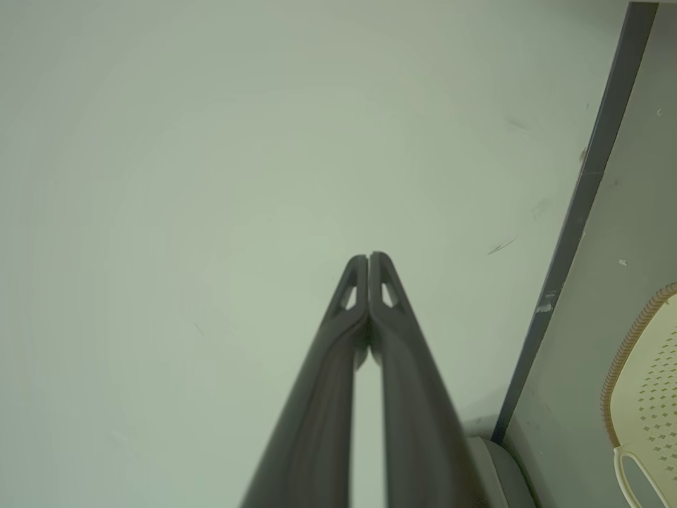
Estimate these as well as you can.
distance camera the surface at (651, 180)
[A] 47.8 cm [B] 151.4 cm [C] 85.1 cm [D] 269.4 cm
[A]

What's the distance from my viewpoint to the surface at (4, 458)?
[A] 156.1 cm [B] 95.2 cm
[B]

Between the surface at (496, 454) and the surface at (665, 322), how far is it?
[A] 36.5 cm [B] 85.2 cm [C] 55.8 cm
[B]

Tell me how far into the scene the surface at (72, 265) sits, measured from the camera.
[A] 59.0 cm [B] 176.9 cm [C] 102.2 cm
[A]

